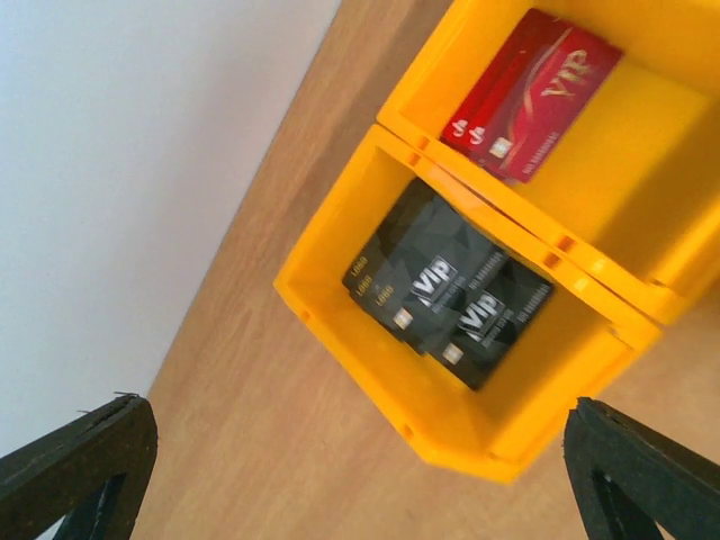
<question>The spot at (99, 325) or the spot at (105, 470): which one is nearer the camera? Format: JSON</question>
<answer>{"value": "spot at (105, 470)"}</answer>
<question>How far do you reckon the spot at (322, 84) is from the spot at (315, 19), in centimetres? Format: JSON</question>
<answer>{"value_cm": 5.0}</answer>
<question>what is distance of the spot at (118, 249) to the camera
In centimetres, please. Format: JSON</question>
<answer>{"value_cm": 34.5}</answer>
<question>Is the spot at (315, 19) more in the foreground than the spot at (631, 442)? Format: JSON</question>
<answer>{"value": false}</answer>
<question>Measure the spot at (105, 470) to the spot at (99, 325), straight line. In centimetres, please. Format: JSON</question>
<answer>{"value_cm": 34.4}</answer>
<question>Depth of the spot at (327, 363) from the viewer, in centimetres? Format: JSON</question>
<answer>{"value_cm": 35.0}</answer>
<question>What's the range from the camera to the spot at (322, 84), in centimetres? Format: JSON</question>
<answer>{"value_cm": 36.6}</answer>
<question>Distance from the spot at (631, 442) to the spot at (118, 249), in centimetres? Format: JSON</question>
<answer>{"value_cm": 36.1}</answer>
